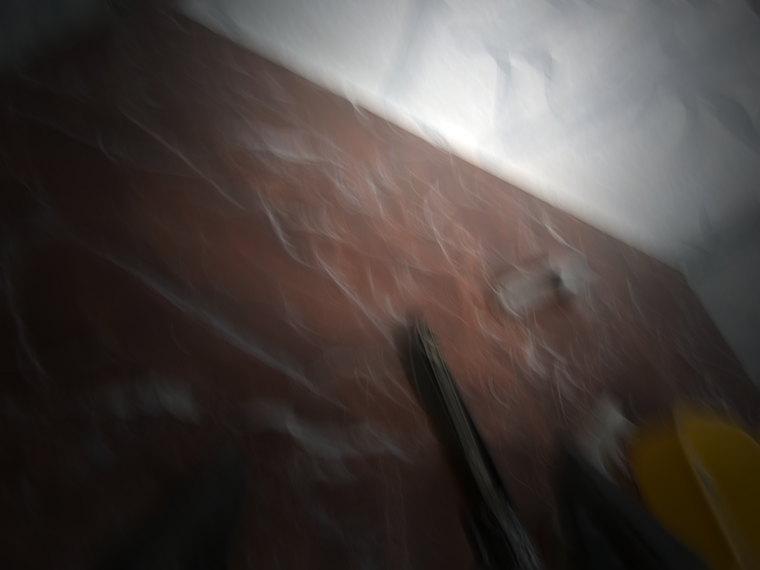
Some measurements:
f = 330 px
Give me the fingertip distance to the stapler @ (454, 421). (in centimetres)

17.3

